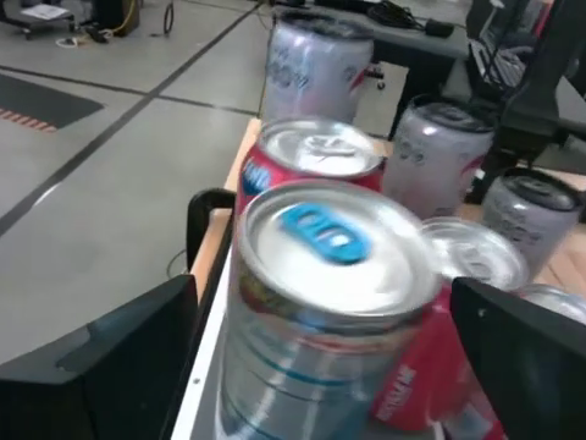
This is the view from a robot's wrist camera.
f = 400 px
### Slicing the image top to bottom at a point between the lowest dark-topped can @ column 531, row 207 and the blue pull-tab, would the blue pull-tab be in the right or left half?
left

### If you stood behind the lens, would the blue pull-tab be on your right compared to the lowest dark-topped can @ column 531, row 207?
no

### Zoomed in at the bottom of this image and scrolling up, which of the blue pull-tab or the red can @ column 308, row 147 comes into view first?
the blue pull-tab

### If your eyes travel down the frame, which of the red can @ column 308, row 147 or the blue pull-tab is the final one they meet?
the blue pull-tab

### Is the sign of range_to(the red can @ column 308, row 147) minus range_to(the blue pull-tab) positive or negative?
positive

### If they were exactly equal in size, which would fill less of the frame: the red can @ column 308, row 147 or the lowest dark-topped can @ column 531, row 207?
the lowest dark-topped can

